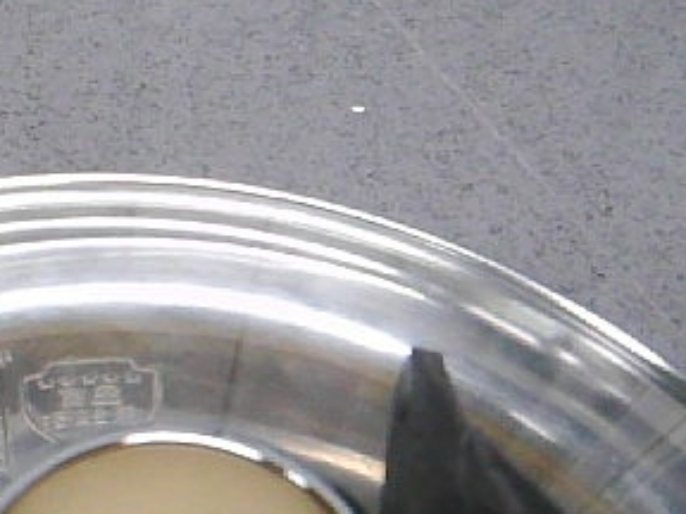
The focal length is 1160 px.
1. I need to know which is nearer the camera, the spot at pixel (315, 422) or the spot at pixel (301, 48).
The spot at pixel (315, 422)
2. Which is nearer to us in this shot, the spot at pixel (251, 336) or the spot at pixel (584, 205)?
The spot at pixel (251, 336)
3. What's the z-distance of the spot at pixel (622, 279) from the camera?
425mm
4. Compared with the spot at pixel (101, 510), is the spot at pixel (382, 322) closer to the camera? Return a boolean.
False
